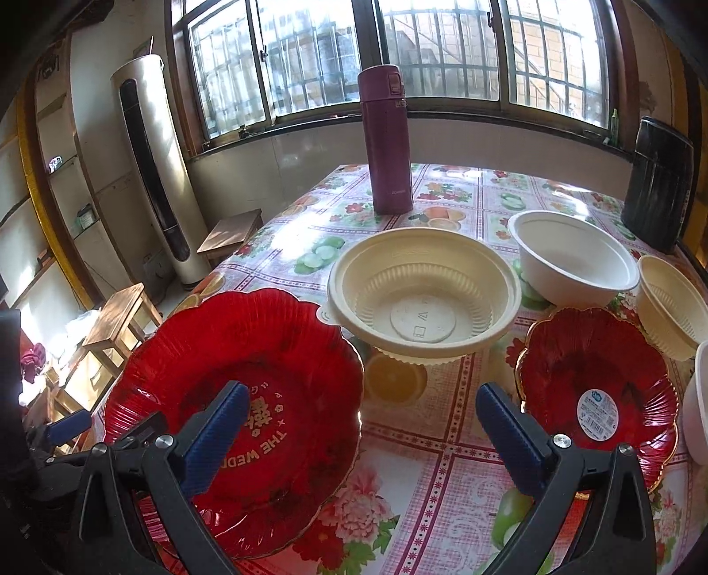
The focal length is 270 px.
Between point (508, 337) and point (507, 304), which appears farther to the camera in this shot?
point (508, 337)

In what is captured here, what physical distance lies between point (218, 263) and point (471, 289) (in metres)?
1.254

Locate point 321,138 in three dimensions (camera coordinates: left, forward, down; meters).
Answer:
(0.198, 1.188, -0.841)

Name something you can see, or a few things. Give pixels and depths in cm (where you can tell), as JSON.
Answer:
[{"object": "smaller red plate", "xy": [598, 389]}, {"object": "purple flask", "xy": [387, 141], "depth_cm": 32.5}, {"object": "cream ribbed bowl", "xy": [420, 287], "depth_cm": 25.4}, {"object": "large red scalloped plate", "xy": [274, 354], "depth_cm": 21.3}, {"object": "black container", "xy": [659, 182]}, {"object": "white bowl", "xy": [570, 255], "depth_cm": 24.7}]

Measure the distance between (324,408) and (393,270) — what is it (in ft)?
0.463

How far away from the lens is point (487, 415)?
0.095 m

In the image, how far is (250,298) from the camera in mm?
206

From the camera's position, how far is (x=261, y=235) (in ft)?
1.230

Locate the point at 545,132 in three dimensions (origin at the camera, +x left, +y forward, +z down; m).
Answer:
(-0.796, 0.795, -0.744)

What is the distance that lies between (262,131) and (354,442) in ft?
5.642

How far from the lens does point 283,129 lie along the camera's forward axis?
120.2cm

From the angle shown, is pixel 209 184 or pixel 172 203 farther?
pixel 209 184

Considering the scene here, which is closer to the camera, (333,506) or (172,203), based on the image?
(333,506)

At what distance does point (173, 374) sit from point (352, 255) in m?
0.186

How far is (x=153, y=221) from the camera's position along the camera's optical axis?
4.483 ft

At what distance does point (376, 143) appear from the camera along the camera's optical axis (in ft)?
1.086

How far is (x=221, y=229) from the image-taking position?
1226 mm

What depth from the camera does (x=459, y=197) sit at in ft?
1.404
